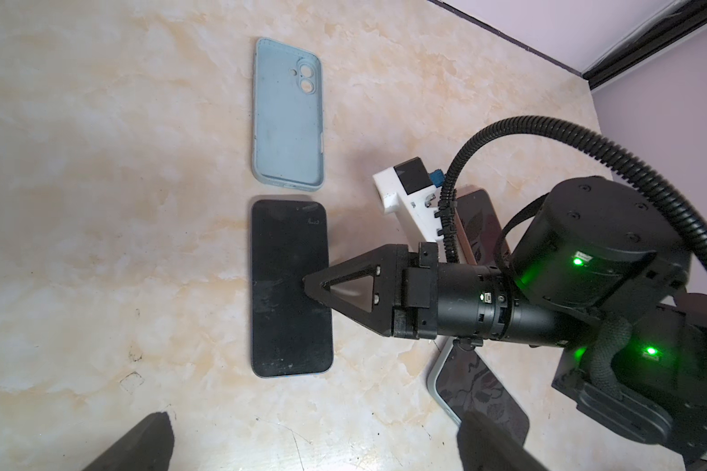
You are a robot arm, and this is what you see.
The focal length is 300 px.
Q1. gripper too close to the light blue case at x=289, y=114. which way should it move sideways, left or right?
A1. Right

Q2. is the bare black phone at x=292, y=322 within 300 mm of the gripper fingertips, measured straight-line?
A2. Yes

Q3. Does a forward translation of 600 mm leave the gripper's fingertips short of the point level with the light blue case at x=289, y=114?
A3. No

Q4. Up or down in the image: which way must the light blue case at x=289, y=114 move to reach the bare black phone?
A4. Down

